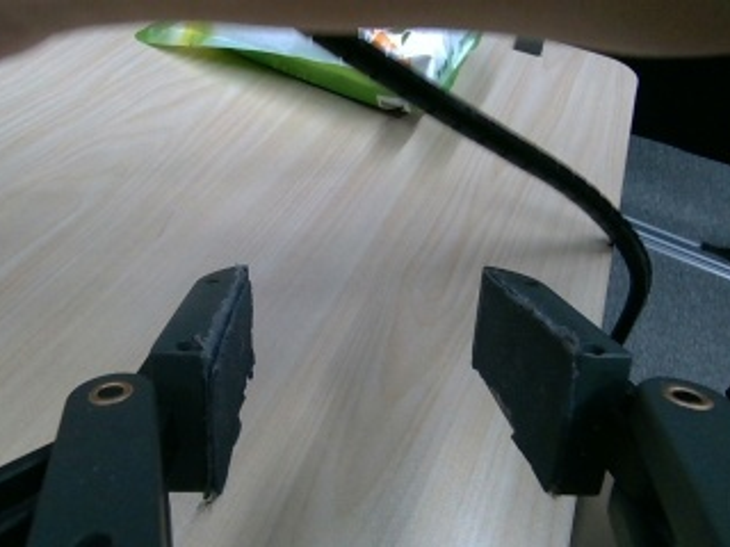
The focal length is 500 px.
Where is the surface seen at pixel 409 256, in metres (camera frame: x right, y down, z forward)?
(0.020, -0.008, 0.230)

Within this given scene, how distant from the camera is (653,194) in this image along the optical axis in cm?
142.4

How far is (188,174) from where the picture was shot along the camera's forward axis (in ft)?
0.79

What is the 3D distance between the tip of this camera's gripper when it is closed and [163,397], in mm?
54

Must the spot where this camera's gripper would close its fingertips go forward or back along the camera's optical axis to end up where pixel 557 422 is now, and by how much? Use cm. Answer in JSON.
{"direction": "back", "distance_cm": 3.6}

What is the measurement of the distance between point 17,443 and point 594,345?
0.17 metres

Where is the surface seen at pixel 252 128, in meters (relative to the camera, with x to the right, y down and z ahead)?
(-0.063, -0.081, 0.271)

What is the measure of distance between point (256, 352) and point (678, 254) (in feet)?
4.49

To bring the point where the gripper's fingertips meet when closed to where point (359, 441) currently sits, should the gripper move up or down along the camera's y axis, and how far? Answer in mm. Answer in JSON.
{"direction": "down", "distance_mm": 50}

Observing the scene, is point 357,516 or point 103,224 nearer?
point 357,516

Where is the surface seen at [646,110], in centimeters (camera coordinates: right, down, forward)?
(68.4, -39.8, 126.5)

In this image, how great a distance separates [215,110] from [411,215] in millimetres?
130

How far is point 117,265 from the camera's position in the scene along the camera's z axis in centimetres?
19.8

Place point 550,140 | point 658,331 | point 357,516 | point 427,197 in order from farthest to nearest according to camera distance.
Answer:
point 658,331 → point 550,140 → point 427,197 → point 357,516

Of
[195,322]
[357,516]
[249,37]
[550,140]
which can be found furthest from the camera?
[550,140]

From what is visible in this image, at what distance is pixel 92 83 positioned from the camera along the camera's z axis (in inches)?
10.82

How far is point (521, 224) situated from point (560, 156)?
74 mm

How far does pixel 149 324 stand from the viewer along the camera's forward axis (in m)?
0.18

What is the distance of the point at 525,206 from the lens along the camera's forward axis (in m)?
0.27

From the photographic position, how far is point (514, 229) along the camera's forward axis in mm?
253

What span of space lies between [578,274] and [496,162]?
0.273ft

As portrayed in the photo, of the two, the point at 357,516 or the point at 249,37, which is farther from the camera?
the point at 249,37

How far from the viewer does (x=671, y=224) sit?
1.35 metres

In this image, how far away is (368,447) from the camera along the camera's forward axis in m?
0.17

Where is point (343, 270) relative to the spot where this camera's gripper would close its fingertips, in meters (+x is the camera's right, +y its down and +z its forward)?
(-0.009, -0.009, 0.104)
